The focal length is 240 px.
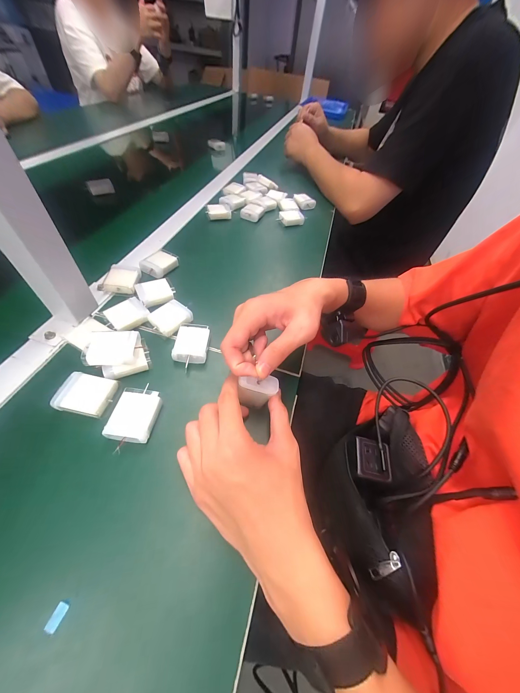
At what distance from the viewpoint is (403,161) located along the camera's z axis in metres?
0.528

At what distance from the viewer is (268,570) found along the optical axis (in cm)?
17.3

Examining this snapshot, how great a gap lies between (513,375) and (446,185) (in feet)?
2.088

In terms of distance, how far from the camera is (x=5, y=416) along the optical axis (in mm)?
247

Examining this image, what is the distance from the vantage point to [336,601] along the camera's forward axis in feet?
0.529

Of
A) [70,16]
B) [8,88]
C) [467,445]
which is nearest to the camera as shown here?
[467,445]

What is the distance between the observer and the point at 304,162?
711 mm

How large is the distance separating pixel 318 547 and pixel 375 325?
31.7 centimetres

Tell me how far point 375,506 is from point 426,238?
0.754 metres

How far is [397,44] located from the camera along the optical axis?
2.110 ft

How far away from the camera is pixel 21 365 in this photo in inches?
11.02

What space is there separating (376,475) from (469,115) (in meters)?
0.735

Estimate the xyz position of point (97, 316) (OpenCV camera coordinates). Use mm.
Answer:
(-224, -42, 329)

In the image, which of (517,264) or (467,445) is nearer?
(517,264)

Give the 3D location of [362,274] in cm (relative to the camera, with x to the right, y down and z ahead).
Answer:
(34.1, -23.8, 79.5)

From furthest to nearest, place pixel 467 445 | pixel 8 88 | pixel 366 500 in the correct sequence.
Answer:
pixel 8 88, pixel 366 500, pixel 467 445

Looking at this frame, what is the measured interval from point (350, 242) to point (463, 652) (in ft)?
2.528

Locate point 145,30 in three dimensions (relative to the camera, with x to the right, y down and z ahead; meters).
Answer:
(-0.524, -1.443, 1.092)

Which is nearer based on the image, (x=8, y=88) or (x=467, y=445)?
(x=467, y=445)

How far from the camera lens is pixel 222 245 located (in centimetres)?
54.0

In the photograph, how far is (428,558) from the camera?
26.5cm

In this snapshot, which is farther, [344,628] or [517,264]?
[517,264]

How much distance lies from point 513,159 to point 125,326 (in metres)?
2.094
